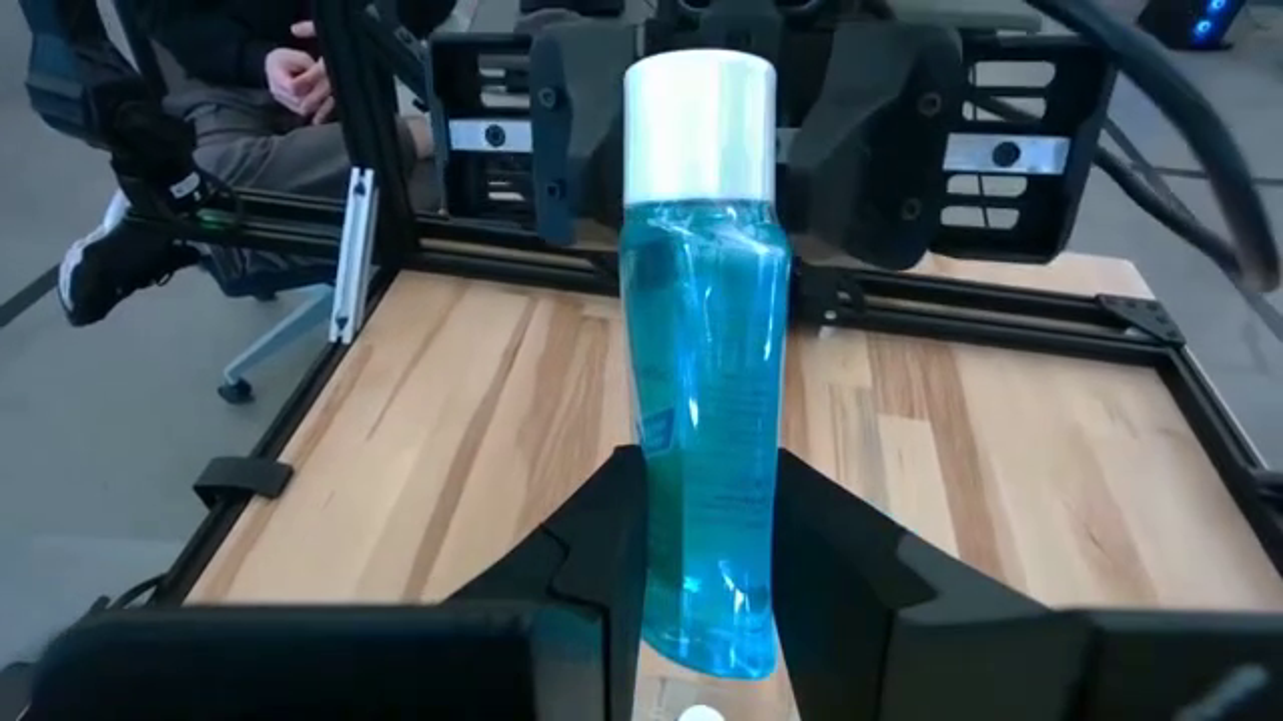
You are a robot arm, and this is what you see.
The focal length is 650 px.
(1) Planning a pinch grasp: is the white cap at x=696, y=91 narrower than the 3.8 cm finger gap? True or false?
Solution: True
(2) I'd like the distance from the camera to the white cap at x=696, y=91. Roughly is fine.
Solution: Roughly 9 cm.
